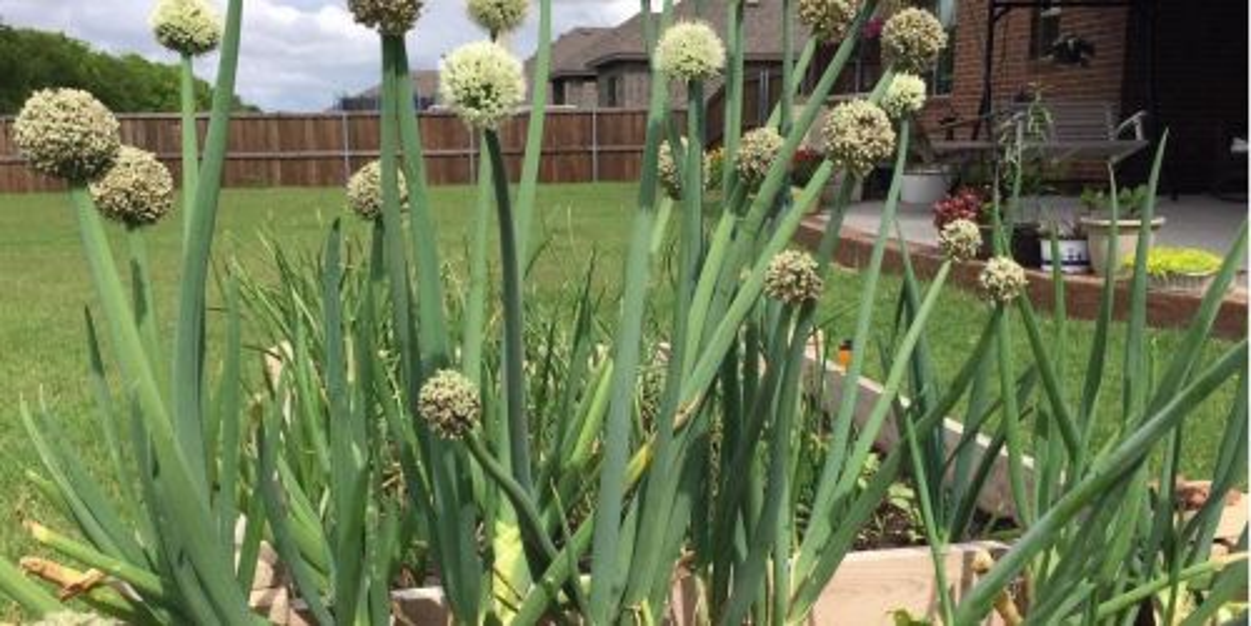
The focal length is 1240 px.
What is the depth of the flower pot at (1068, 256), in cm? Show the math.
Edges: (1040, 255), (1088, 255)
Real size ≈ 24.3 cm
Size in the image = 1088 − 1040 = 48 px
Depth = focal length × real size ÷ size in the image = 1240 × 24.3 ÷ 48 = 627.8 cm
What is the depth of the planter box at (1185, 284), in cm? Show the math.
Edges: (1149, 283), (1210, 283)
Real size ≈ 26.3 cm
Size in the image = 1210 − 1149 = 61 px
Depth = focal length × real size ÷ size in the image = 1240 × 26.3 ÷ 61 = 534.6 cm
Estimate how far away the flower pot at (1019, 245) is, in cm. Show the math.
Edges: (978, 254), (1041, 254)
Real size ≈ 33.4 cm
Size in the image = 1041 − 978 = 63 px
Depth = focal length × real size ÷ size in the image = 1240 × 33.4 ÷ 63 = 657.4 cm
